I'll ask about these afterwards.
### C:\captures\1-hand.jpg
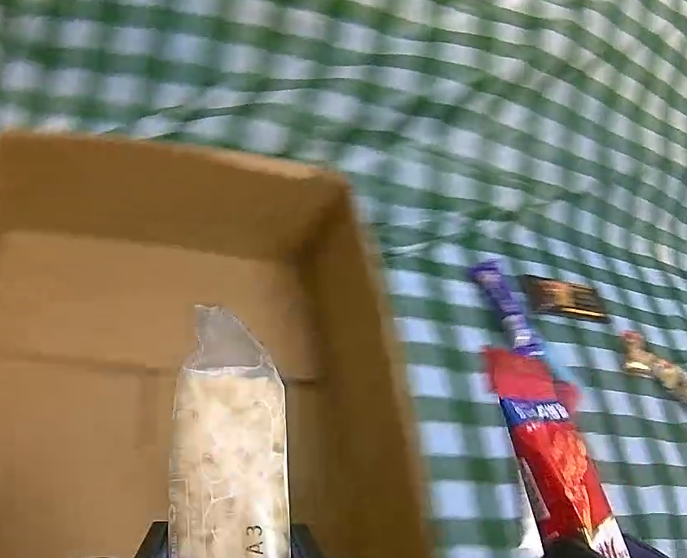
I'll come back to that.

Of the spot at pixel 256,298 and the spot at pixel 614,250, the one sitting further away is the spot at pixel 614,250.
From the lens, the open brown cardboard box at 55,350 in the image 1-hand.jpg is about 39.4 cm away.
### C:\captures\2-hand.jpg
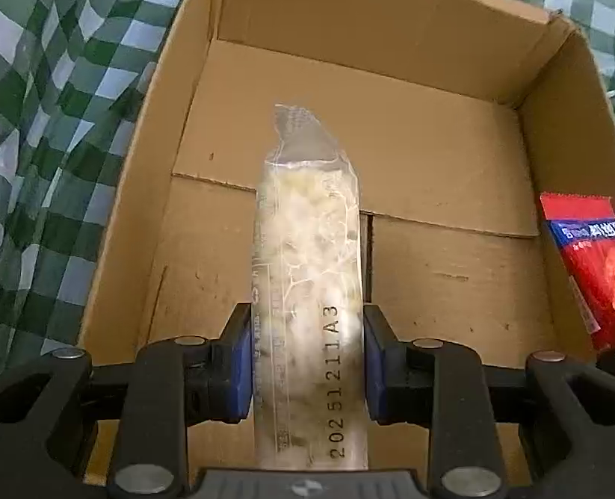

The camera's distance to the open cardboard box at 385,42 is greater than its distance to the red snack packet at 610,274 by 21.7 cm.
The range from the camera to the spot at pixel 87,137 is 38.5 cm.
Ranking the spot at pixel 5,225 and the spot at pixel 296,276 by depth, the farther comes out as the spot at pixel 5,225.
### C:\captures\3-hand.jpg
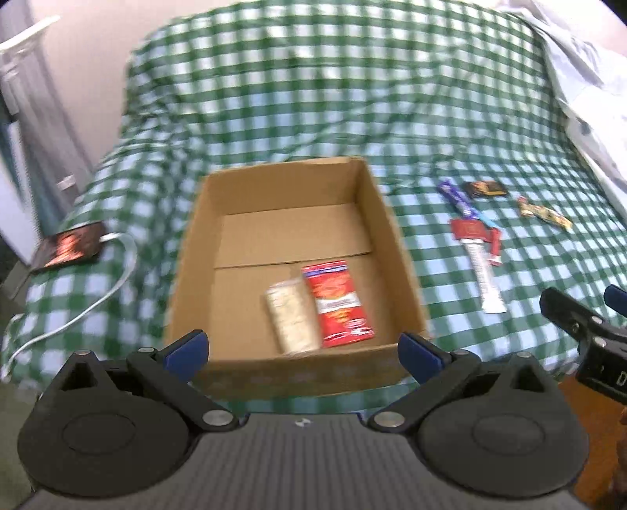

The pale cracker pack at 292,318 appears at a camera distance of 37.6 cm.
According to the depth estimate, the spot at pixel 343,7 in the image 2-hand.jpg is 37.7 cm from the camera.
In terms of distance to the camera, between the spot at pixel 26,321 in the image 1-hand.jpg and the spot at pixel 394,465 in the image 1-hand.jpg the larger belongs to the spot at pixel 26,321 in the image 1-hand.jpg.
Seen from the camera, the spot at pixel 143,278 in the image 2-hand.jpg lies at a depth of 29.6 cm.
